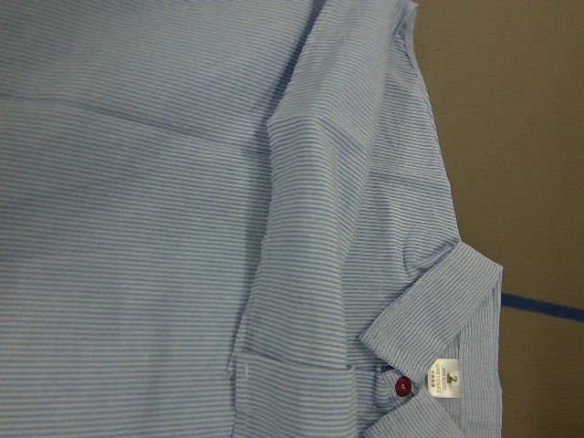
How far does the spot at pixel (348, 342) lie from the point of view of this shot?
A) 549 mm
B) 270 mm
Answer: B
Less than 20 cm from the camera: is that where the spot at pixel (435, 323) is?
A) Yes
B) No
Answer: B
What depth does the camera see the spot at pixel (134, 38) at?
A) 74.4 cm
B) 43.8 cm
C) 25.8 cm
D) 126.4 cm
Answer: C
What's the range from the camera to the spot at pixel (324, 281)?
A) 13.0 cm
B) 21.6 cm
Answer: B
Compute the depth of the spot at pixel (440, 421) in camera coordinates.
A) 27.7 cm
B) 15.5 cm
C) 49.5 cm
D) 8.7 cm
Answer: A
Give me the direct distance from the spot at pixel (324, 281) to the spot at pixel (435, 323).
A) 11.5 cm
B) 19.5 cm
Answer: A
